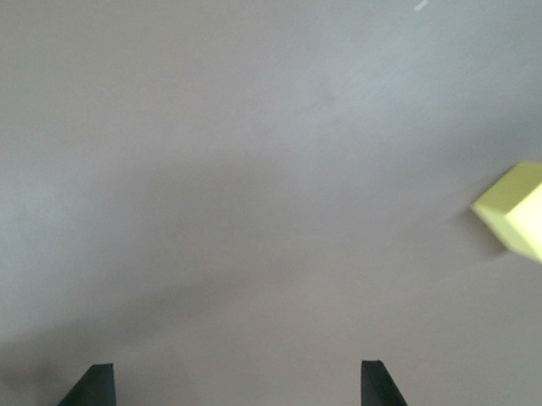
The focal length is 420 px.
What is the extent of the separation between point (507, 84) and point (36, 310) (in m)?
0.51

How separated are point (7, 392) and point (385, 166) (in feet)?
1.50

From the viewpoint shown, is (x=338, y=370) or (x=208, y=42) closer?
(x=208, y=42)

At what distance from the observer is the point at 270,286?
16.45 inches

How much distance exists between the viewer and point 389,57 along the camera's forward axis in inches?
15.37

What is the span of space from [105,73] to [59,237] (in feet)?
0.54

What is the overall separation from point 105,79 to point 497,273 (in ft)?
1.40

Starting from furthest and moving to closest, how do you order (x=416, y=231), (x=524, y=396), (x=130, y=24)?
1. (x=524, y=396)
2. (x=416, y=231)
3. (x=130, y=24)

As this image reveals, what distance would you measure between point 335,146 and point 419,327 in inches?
8.14

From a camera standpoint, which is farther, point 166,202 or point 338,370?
point 338,370

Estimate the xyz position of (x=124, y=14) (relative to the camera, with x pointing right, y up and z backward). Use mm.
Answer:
(-133, 171, -381)

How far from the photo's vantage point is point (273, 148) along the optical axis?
1.310 feet

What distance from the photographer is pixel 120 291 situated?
41.5 centimetres

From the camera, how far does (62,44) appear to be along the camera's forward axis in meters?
0.38

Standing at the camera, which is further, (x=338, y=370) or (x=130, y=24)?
(x=338, y=370)

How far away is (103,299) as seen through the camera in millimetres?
416

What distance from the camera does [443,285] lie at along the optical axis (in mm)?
422

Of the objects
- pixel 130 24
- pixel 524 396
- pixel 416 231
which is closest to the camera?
pixel 130 24

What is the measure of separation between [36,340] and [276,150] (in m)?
0.31

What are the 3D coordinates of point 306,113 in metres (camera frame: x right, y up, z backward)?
(0.033, 0.083, -0.396)

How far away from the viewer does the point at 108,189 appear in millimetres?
402

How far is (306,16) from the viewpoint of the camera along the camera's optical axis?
0.38 m

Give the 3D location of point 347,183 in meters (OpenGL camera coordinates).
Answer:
(0.073, 0.019, -0.405)
